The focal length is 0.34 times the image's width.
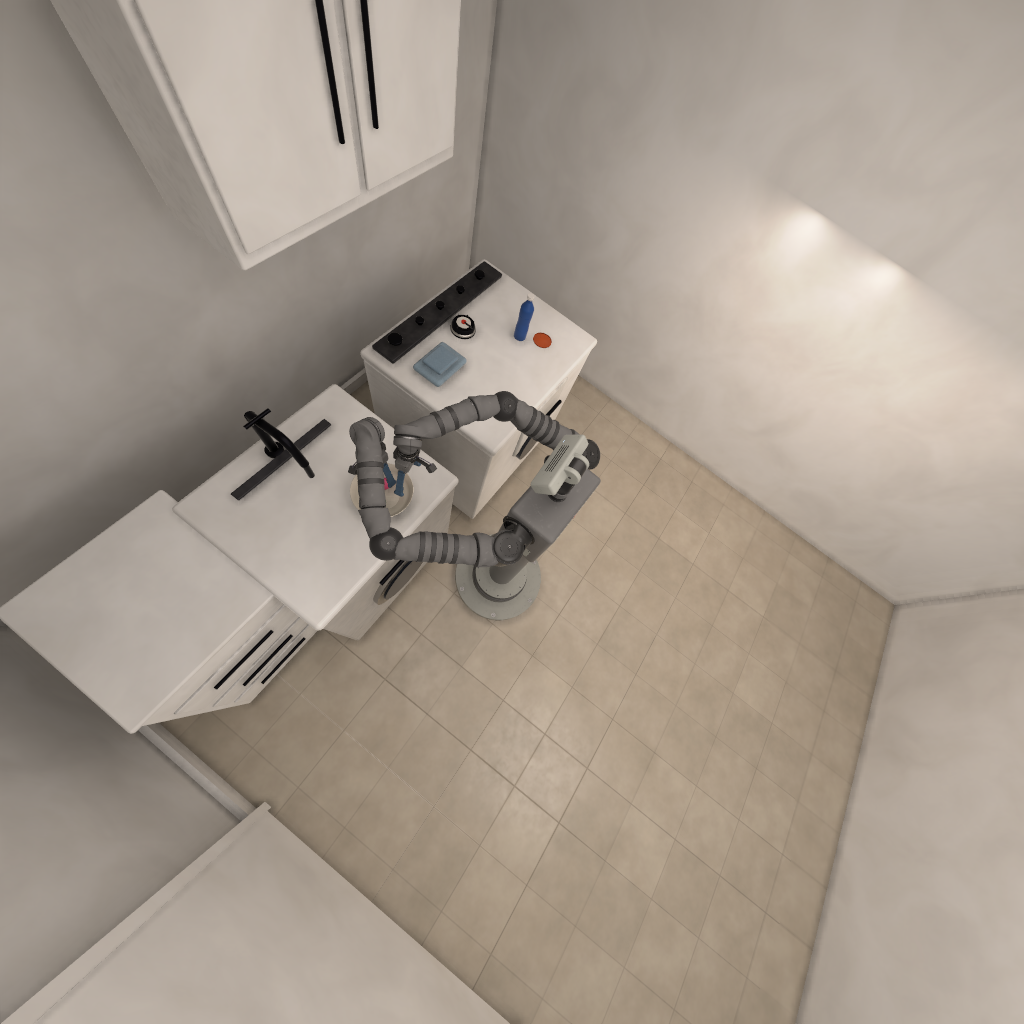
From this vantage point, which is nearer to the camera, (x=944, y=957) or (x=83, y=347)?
(x=83, y=347)

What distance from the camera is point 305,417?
5.462 ft

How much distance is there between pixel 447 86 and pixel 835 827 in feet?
13.491

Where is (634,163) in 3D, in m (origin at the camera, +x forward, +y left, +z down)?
(1.994, -0.619, -1.761)

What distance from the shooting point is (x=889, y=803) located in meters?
2.248

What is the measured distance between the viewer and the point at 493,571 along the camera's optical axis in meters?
2.236

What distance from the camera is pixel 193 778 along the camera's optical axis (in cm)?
180.0

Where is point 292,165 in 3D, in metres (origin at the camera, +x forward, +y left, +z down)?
(1.109, 0.617, -0.974)

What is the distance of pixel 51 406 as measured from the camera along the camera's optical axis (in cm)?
142.0

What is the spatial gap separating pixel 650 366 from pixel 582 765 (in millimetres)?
2580

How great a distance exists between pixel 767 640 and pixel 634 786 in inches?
53.07

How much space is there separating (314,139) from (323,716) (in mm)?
2357

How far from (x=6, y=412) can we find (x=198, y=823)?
1675 millimetres

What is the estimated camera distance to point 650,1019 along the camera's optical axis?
1883 millimetres

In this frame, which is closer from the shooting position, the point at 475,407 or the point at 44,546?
the point at 475,407

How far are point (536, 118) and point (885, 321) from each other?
2040 millimetres

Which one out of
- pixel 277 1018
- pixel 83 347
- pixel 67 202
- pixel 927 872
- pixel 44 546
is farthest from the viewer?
pixel 927 872

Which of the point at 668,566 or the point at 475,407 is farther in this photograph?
the point at 668,566

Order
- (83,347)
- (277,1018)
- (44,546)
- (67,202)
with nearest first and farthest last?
1. (277,1018)
2. (67,202)
3. (83,347)
4. (44,546)

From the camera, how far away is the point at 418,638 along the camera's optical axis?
89.83 inches

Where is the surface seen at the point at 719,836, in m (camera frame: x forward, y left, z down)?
(2.222, -1.169, 1.828)

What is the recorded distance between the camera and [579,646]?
2.447 meters

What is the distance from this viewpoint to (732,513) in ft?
9.976
